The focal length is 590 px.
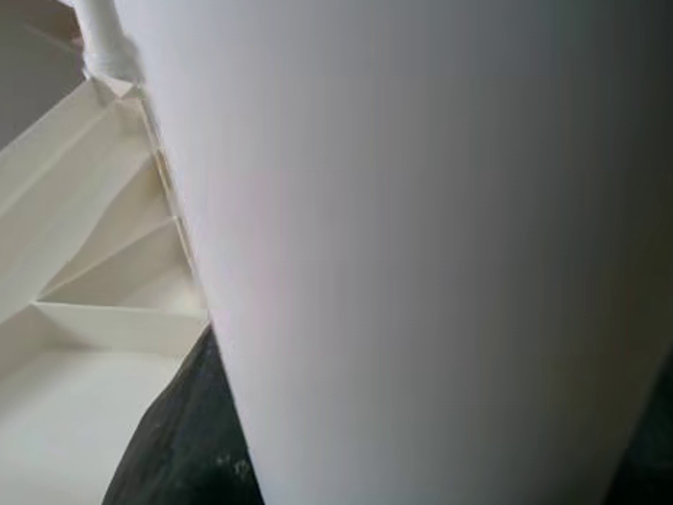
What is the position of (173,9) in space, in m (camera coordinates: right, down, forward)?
(-0.013, -0.020, 0.048)

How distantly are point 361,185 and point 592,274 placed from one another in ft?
0.09

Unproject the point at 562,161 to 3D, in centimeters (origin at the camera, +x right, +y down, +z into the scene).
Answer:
(2.0, -0.8, 5.1)

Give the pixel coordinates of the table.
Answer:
(28, 327)

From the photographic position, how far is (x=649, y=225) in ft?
0.20

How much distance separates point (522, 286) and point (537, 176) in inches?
0.63

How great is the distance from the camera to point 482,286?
2.53 inches

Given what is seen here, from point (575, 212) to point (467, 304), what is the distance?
1.6 centimetres

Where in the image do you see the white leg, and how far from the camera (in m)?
(463, 240), 0.057 m

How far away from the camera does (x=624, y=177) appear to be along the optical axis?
54 mm

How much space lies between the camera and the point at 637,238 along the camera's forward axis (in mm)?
60

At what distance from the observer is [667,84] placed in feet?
0.16

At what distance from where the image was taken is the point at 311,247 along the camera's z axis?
0.06 m

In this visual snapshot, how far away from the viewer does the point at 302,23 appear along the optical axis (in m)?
0.04

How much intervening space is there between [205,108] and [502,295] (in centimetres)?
3.7

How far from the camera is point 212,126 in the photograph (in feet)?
0.19
